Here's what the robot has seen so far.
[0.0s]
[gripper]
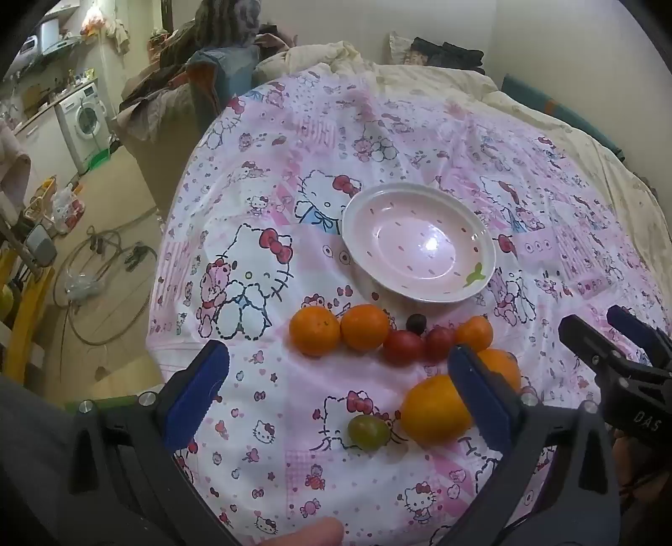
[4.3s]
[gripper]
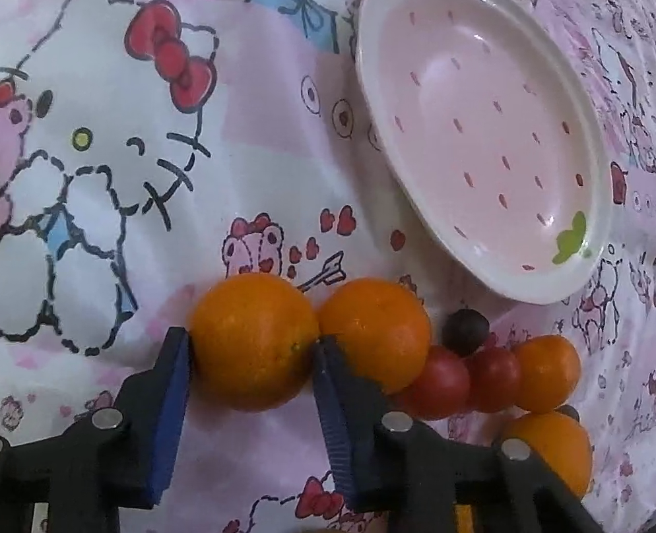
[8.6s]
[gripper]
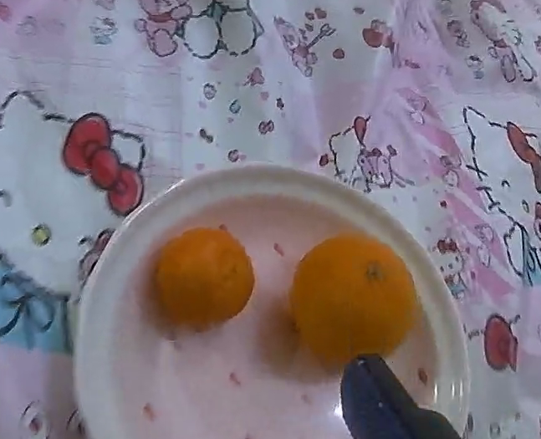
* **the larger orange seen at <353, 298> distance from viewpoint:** 0.222 m
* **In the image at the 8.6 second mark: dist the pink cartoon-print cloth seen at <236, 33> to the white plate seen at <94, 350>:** 0.208 m
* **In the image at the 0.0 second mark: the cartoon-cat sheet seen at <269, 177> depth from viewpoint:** 0.342 m
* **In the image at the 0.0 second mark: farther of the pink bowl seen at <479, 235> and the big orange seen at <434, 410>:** the pink bowl
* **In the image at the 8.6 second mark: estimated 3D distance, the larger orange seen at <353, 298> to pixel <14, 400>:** 0.148 m
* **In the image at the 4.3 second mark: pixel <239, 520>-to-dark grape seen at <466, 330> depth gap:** 0.048 m
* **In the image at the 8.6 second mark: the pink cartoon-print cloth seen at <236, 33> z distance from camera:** 0.305 m
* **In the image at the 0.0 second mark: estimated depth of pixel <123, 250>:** 0.878 m
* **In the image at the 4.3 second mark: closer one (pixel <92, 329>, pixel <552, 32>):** pixel <92, 329>
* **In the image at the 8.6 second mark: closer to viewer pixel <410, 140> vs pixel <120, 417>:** pixel <120, 417>
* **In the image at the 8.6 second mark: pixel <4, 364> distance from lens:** 0.181 m
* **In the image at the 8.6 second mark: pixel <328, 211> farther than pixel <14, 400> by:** 0.100 m
